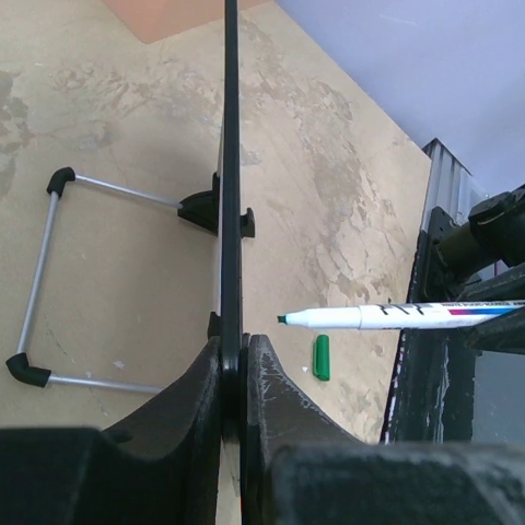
the white marker at <426, 316> left or right of hand: right
forward gripper travel left to the white marker at <426, 316>: 29 millimetres
